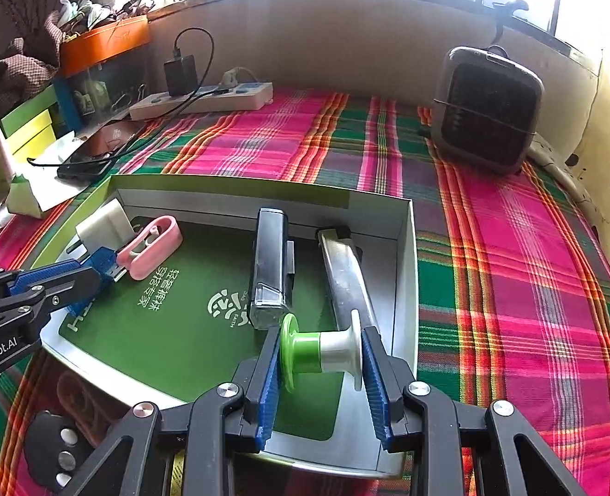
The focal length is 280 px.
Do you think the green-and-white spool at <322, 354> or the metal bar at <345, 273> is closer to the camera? The green-and-white spool
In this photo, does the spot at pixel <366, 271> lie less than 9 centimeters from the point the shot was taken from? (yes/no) No
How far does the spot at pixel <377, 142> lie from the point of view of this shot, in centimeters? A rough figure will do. 29 centimeters
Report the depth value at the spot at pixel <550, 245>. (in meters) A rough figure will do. 0.19 meters
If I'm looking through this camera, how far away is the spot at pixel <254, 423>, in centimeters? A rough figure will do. 7 centimeters
